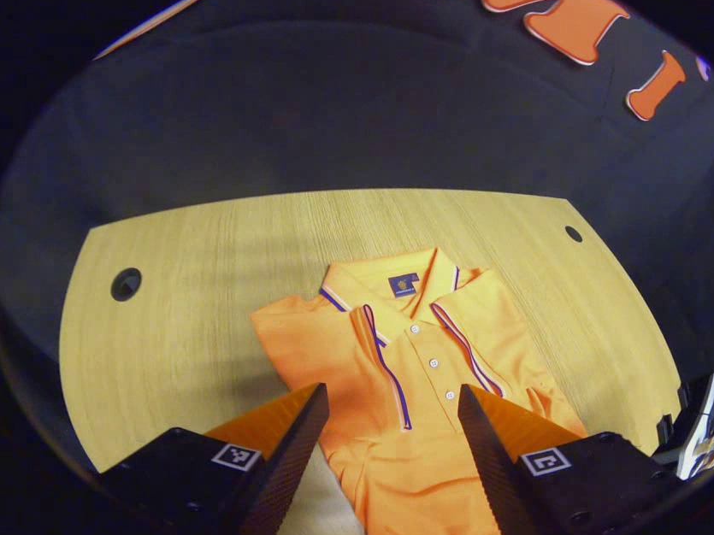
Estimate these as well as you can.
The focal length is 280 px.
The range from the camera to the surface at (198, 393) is 21.0 cm.
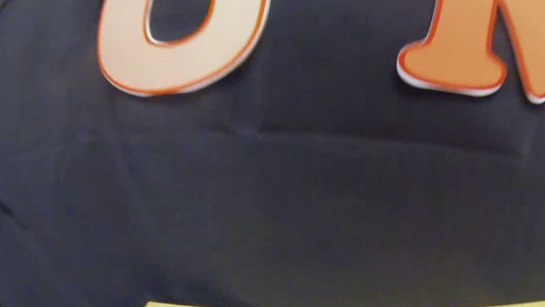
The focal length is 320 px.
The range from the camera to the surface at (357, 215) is 36.6 cm.
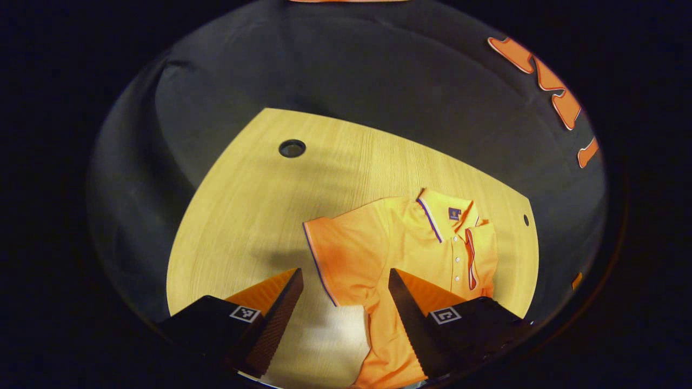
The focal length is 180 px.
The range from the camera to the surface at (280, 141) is 33.6 cm.
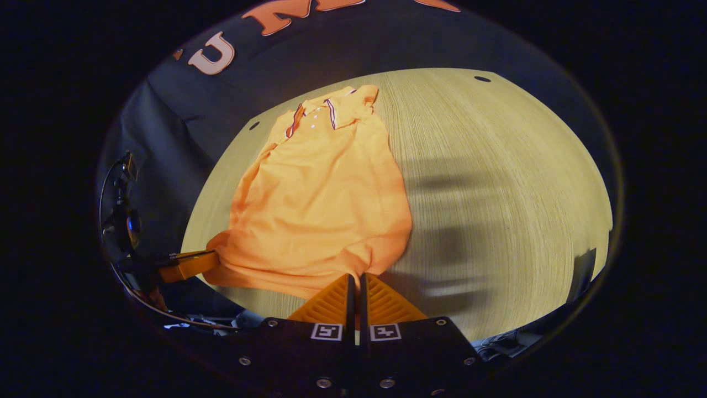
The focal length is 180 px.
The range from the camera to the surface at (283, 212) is 22.8 cm.
